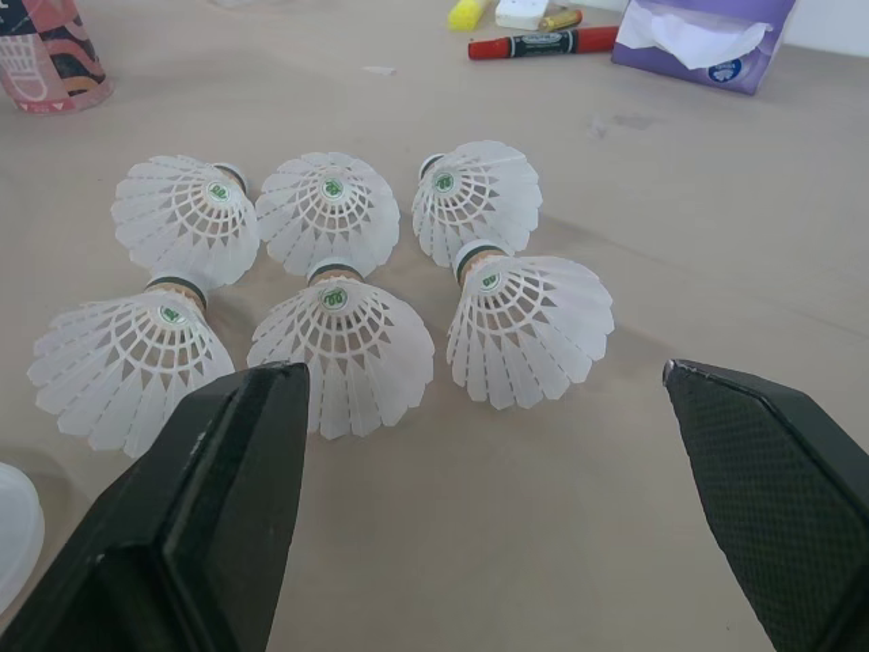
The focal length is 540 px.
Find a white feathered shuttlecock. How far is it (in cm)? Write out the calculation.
Location: (182, 211)
Opposite edges: (117, 200), (258, 237)
Apparent size = sqrt((258 - 117)**2 + (237 - 200)**2) = 146 px
Real size ~ 6.2 cm
Depth = focal length * real size / apparent size = 540 * 6.2 / 146 = 22.9 cm
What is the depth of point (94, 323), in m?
0.18
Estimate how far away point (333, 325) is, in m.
0.19
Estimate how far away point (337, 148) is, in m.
0.33
